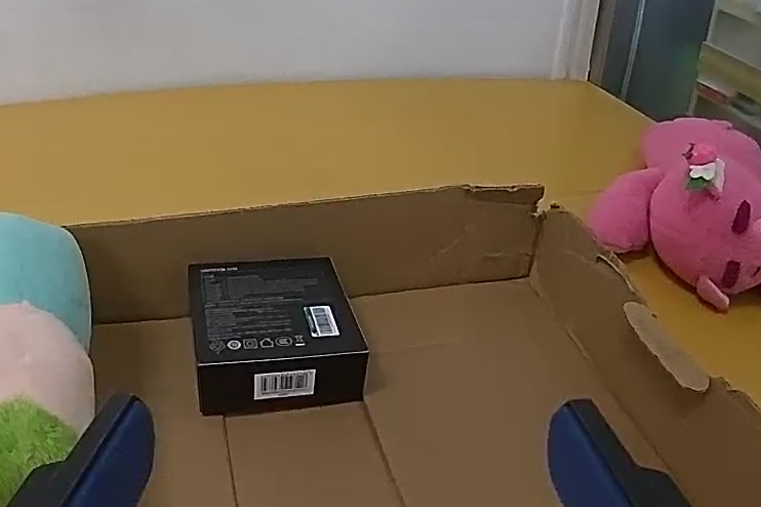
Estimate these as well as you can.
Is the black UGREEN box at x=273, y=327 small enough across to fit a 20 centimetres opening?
yep
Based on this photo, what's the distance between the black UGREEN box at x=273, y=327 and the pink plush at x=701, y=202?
Looks like 36.1 centimetres.
